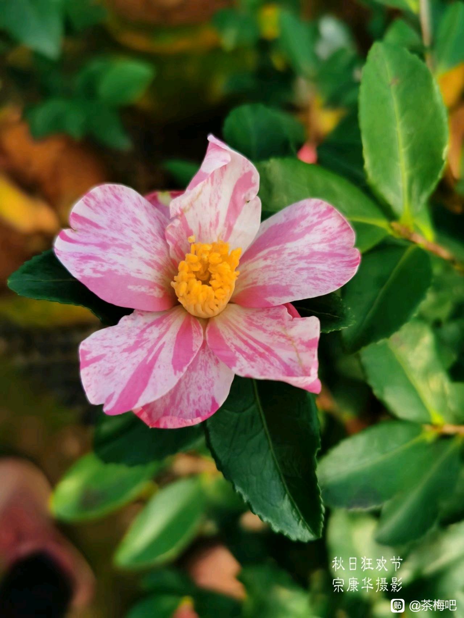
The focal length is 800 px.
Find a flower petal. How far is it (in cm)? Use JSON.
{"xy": [119, 249], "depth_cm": 17.7}
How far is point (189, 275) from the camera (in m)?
0.182
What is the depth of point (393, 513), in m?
0.227
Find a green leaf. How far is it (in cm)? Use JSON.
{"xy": [401, 128], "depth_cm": 20.4}
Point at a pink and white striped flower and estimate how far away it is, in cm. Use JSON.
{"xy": [201, 289], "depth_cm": 18.0}
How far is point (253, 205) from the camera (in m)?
0.183
